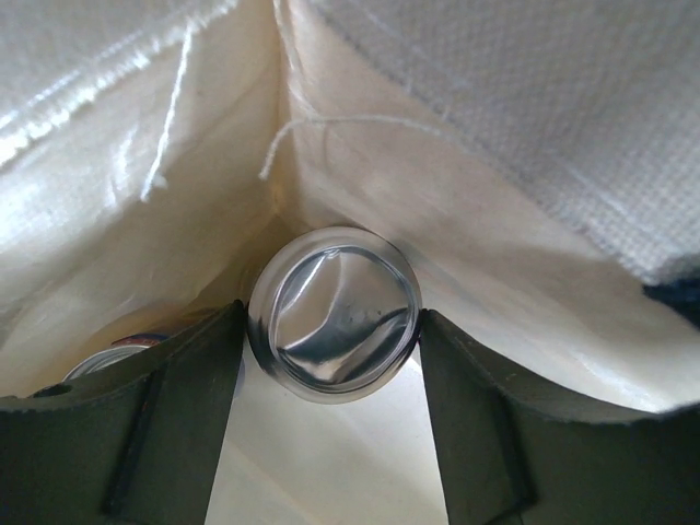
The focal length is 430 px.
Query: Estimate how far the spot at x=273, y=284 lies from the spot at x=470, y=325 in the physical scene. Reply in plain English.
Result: I'd say 6.5 centimeters.
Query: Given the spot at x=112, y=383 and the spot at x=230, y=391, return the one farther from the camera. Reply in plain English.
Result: The spot at x=230, y=391 is further.
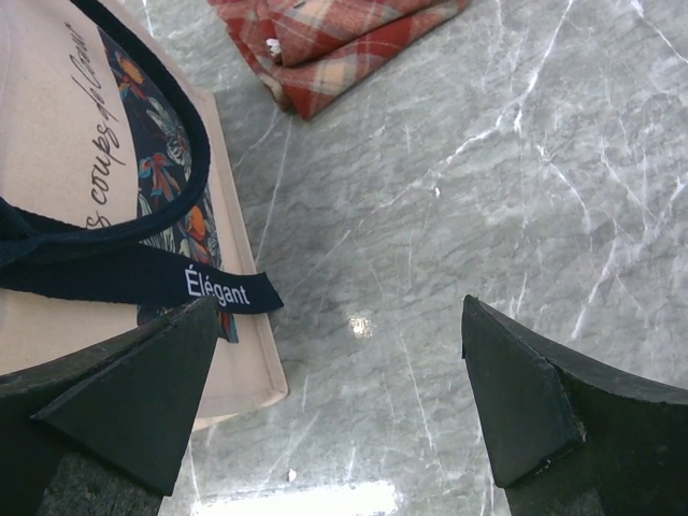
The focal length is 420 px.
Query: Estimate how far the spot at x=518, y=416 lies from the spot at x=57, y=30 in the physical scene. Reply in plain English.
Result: I'd say 31.6 centimeters.
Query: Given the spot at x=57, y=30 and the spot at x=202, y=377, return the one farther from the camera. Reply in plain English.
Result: The spot at x=57, y=30 is further.
